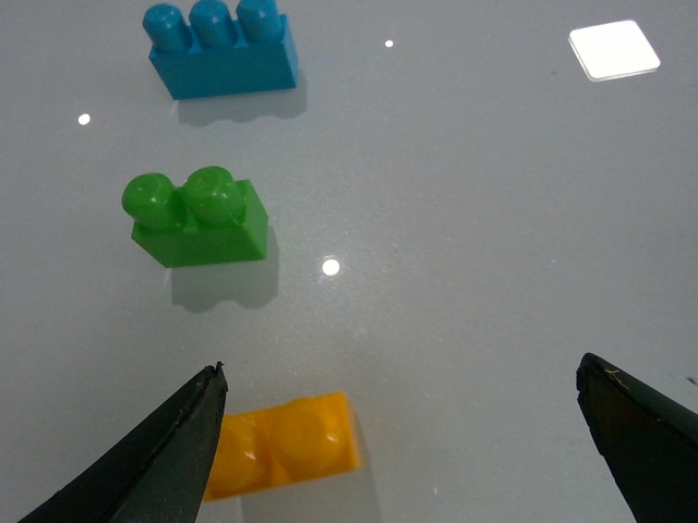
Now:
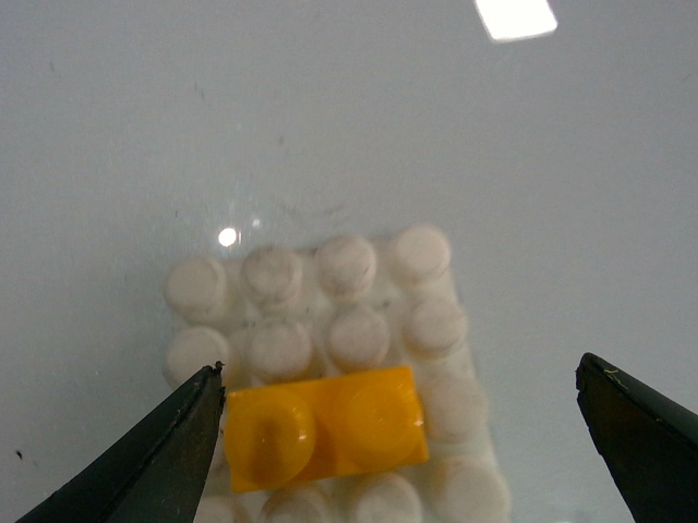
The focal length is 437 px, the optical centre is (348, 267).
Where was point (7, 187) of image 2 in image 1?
[555, 165]
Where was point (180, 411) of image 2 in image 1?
on the gripper
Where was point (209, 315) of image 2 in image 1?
out of view
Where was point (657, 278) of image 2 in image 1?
out of view
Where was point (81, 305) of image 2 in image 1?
[673, 260]
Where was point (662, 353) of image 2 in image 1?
out of view
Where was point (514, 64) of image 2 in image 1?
out of view
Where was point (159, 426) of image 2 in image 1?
on the gripper
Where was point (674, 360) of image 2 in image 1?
out of view
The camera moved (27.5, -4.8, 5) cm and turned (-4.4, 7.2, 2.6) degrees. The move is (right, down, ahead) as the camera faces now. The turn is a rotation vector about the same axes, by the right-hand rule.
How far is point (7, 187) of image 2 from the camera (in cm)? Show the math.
In image 1: (555, 165)
Lens distortion: small
Without the rotation = (555, 165) rotated by (4.4, -7.2, -2.6) degrees = (489, 127)
Disparity in x = 489 − 7 = 482 px
Pixels from centre = 489 − 348 = 141 px
Depth = (focal length × move right − pixels from centre × move ahead) / disparity = (437 × 27.5 − 141 × 5) / 482 = (12017.5 − 705) / 482 = 11312.5 / 482 = 23.5 cm
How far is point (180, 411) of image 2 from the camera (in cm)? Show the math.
In image 1: it moves with the camera, so can't triangulate
Depth ≈ 8.1 cm
